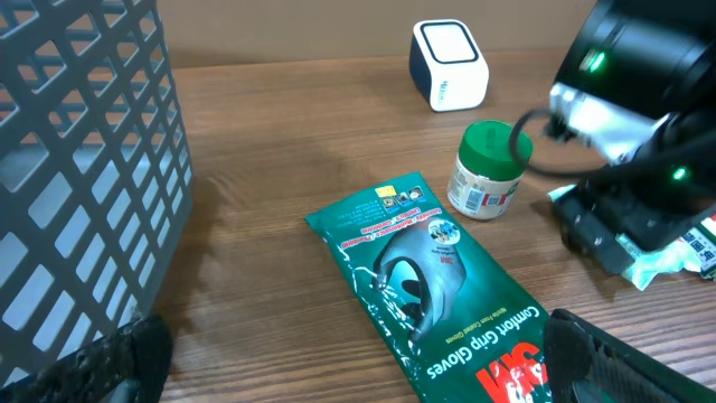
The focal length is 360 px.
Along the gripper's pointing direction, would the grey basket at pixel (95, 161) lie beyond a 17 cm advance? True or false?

False

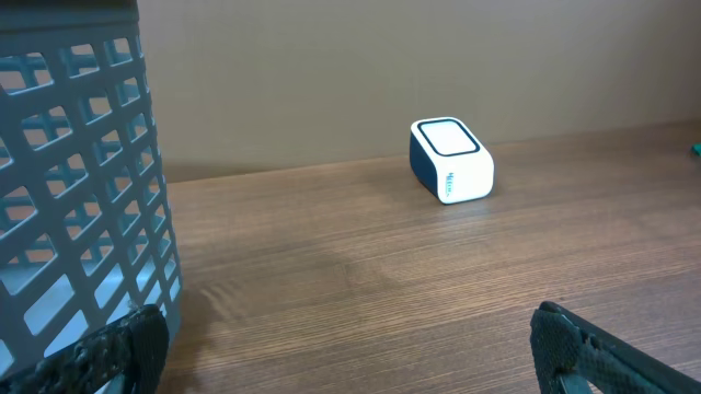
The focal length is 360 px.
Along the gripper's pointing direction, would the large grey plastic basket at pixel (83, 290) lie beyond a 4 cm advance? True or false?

True

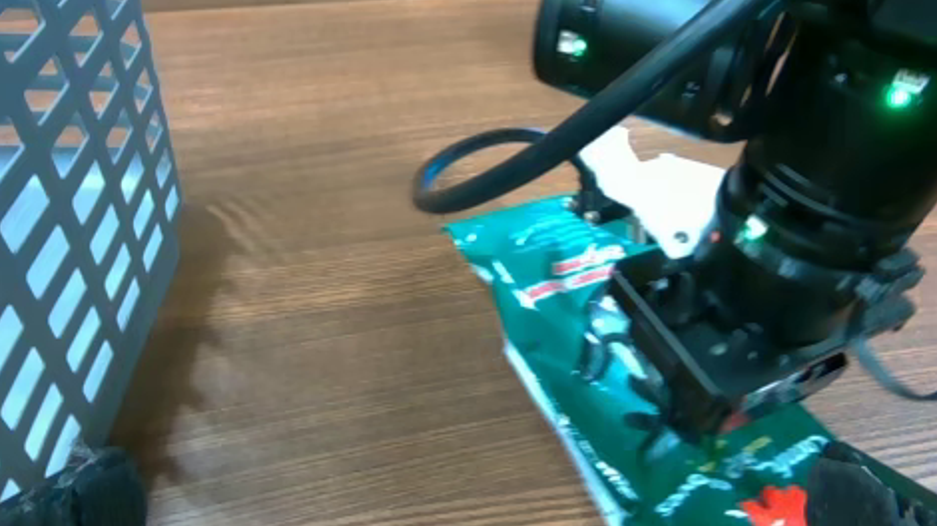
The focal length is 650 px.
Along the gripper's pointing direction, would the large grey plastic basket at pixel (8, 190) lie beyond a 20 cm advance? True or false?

False

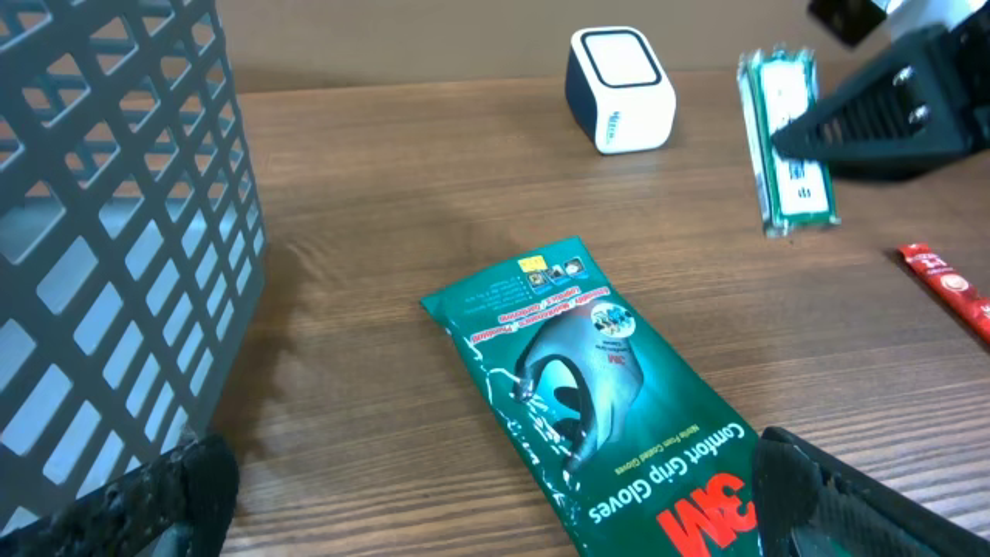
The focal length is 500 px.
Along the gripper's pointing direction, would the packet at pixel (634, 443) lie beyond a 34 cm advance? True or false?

False

